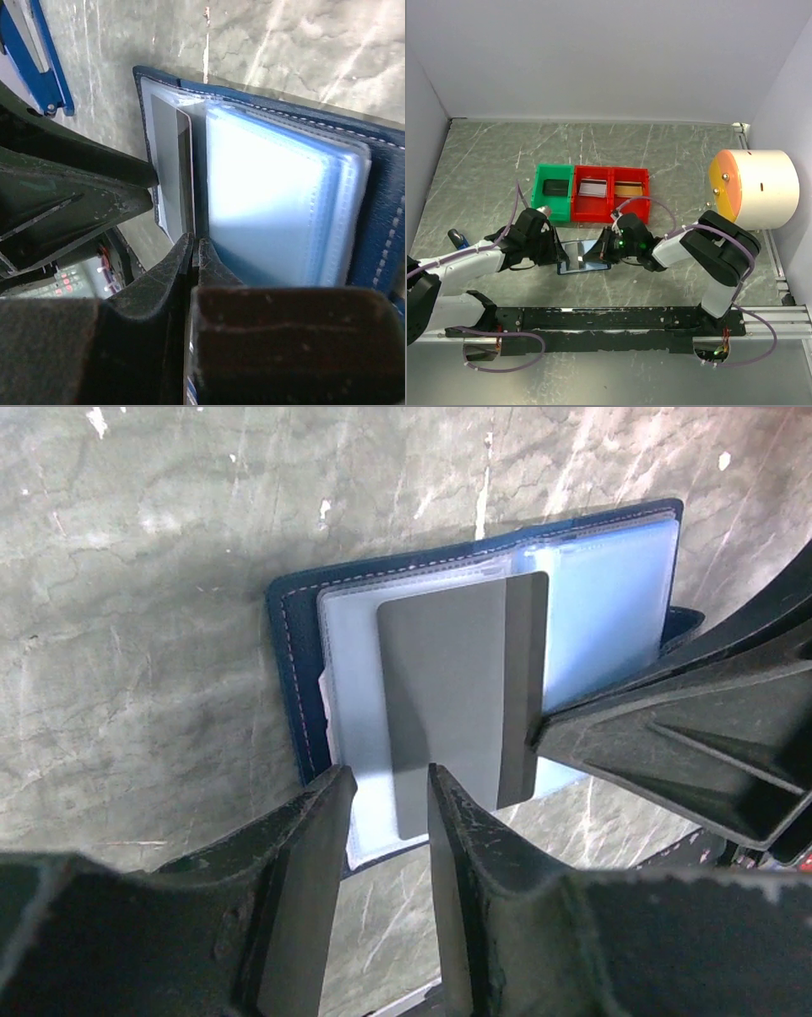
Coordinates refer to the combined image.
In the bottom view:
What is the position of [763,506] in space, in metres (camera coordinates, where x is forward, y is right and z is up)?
(0.215, 0.157, 0.092)

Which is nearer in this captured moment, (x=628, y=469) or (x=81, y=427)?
(x=81, y=427)

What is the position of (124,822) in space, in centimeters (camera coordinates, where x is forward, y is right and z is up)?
(12.5, -7.1, -2.7)

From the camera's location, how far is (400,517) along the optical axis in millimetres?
129

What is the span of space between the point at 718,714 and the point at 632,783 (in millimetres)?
34

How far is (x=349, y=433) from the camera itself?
0.114m

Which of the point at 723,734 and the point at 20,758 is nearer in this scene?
the point at 20,758

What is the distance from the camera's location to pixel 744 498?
207 millimetres

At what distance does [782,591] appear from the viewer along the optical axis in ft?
0.516

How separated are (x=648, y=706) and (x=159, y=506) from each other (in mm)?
141

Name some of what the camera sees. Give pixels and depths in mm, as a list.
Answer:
- card holder [290,662]: 125 mm
- silvery grey credit card [457,686]: 151 mm

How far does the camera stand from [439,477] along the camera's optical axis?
5.13 inches

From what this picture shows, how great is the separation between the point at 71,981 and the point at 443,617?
0.120 m

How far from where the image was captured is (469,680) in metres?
0.152

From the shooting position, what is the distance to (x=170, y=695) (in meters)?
0.118

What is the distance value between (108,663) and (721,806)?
185 millimetres

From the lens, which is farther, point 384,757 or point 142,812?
point 384,757

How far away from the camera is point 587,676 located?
175 mm
